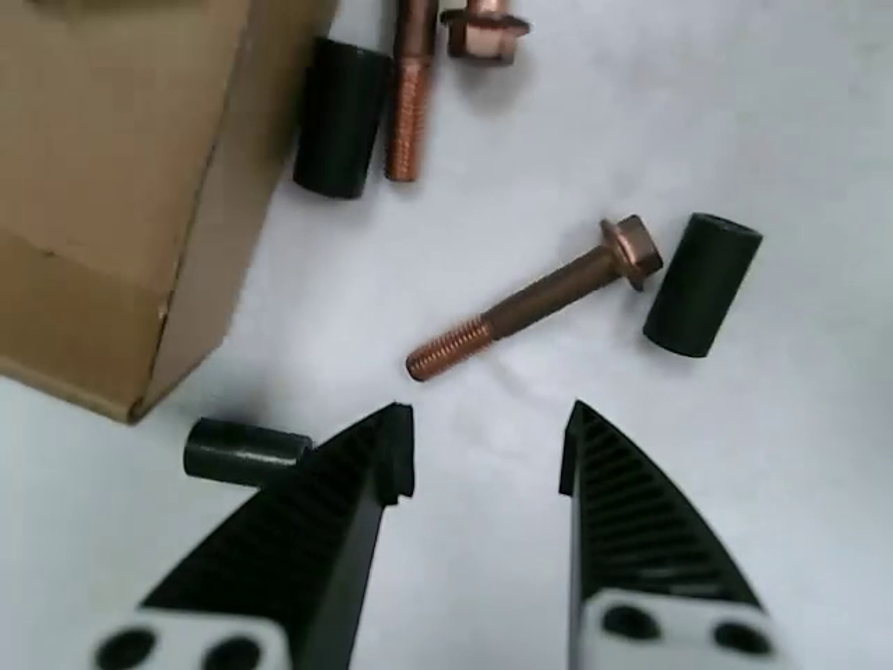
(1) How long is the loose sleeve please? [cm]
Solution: 3.7
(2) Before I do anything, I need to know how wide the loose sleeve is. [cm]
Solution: 1.8
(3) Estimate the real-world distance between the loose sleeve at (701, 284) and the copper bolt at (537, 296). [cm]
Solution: 4.3
